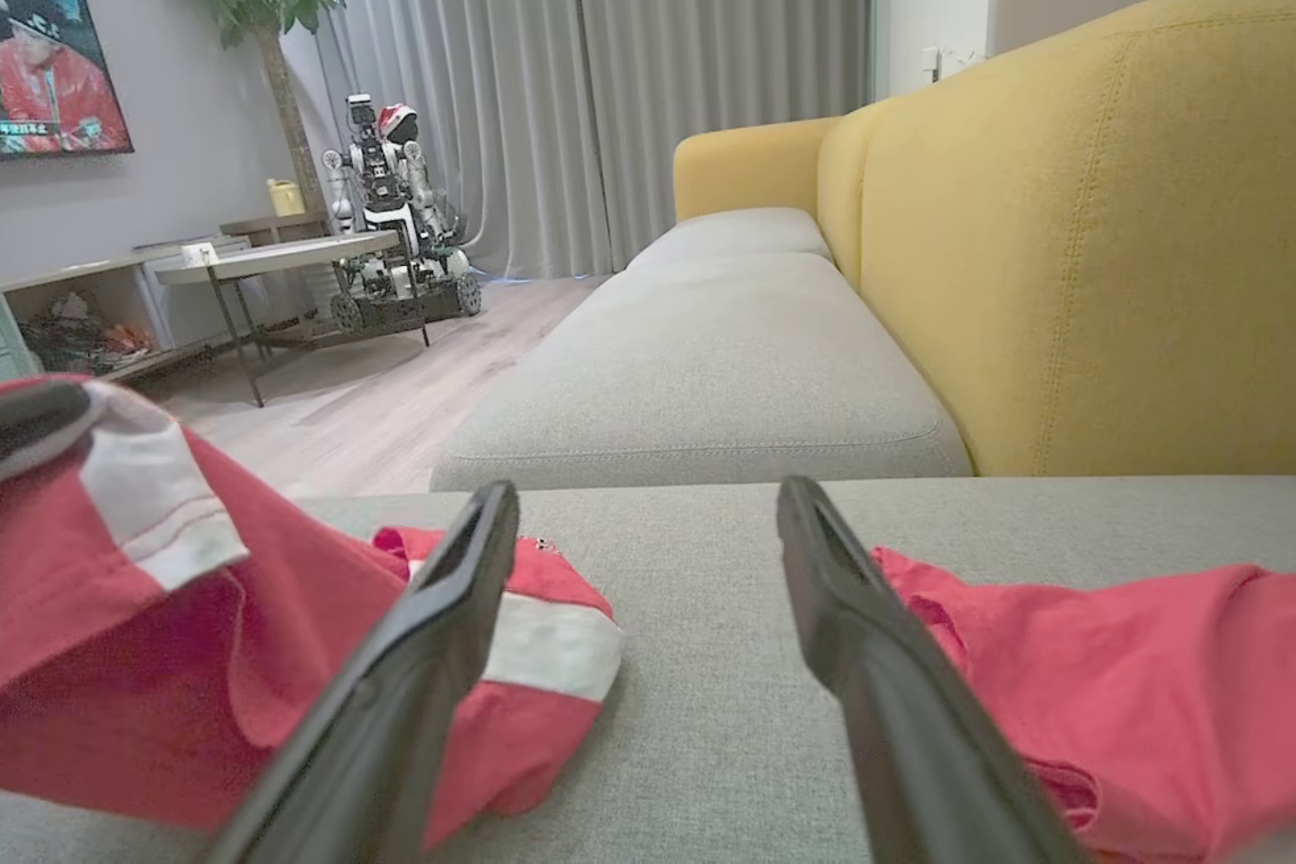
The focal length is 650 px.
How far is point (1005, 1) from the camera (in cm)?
141.1
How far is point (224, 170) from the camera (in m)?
2.91
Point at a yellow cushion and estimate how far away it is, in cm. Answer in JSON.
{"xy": [1171, 196], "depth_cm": 43.7}
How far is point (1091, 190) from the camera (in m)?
0.46
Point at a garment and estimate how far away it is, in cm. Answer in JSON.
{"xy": [53, 95], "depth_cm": 213.2}
